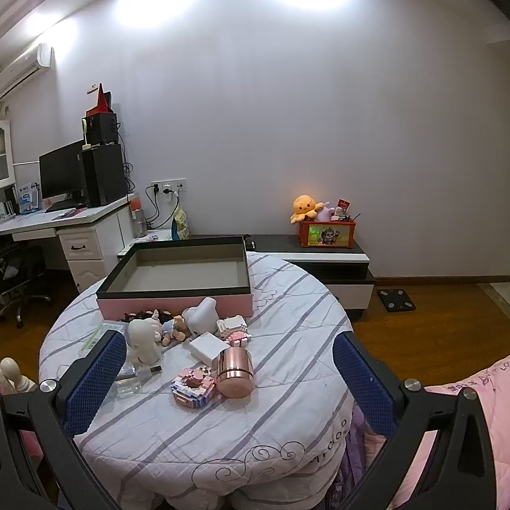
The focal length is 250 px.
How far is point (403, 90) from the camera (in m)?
1.026
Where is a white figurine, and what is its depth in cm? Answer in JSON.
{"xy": [200, 318], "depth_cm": 36.4}
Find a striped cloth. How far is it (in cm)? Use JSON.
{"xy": [269, 449], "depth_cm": 20.8}
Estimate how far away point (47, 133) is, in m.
1.456
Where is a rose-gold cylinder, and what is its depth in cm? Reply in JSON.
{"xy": [235, 380], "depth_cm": 26.5}
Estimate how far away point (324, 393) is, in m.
0.262
